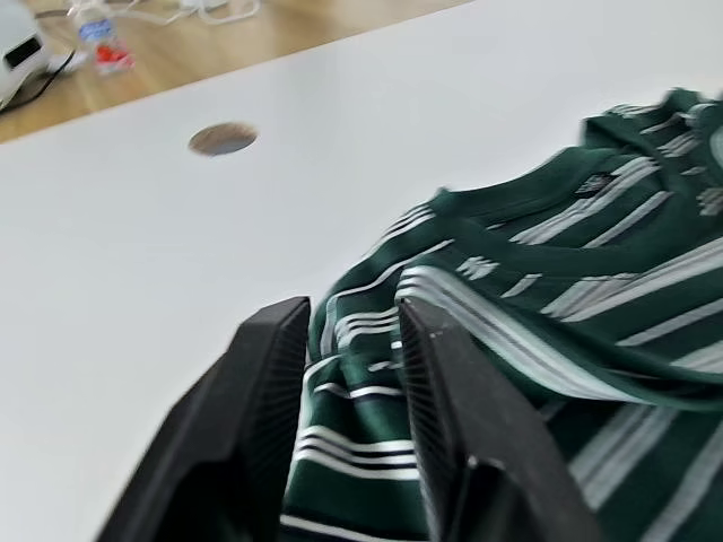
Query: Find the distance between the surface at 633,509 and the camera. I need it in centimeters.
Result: The surface at 633,509 sits about 9.2 cm away.
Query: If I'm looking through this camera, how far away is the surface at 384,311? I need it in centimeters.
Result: Maybe 13.8 cm.
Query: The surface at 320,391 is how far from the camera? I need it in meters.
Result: Around 0.121 m.
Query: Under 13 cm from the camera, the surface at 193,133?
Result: no
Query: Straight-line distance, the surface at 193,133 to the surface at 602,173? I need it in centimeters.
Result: Estimated: 27.9 cm.
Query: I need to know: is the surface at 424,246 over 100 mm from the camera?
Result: yes
